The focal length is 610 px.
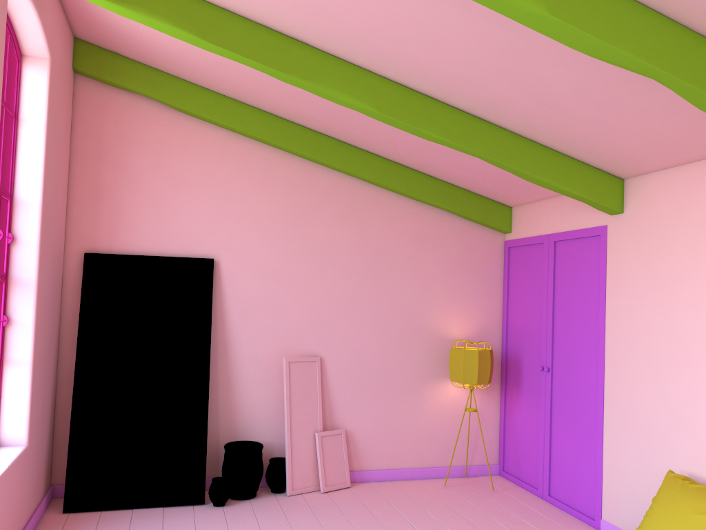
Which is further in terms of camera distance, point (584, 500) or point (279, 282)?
point (279, 282)

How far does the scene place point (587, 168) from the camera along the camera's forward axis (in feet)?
16.2

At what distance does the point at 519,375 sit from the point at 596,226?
189 cm

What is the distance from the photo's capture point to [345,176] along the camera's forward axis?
249 inches

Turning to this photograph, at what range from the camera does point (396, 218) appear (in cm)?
646

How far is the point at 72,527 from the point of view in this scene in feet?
15.7

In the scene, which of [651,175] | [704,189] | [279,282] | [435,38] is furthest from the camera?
[279,282]

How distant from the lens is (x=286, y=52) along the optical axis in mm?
4272

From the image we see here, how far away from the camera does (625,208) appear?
5015 millimetres

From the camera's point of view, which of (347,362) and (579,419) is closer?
(579,419)

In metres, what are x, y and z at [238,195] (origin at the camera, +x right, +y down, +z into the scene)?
(-1.12, -0.75, 6.00)

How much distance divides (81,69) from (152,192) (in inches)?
48.7

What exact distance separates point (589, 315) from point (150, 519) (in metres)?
4.11

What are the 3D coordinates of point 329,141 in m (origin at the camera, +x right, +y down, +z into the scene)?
(-0.24, -1.31, 6.14)

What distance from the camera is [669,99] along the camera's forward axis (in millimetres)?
3650

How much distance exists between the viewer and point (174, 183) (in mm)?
5836

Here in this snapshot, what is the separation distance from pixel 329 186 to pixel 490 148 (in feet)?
6.68

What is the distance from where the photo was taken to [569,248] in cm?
572

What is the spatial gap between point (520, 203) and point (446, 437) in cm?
261

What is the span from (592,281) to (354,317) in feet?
7.61

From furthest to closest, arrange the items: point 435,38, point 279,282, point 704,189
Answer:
point 279,282, point 704,189, point 435,38

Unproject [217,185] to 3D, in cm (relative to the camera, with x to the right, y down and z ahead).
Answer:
(-132, -84, 595)

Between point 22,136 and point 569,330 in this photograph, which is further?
point 569,330
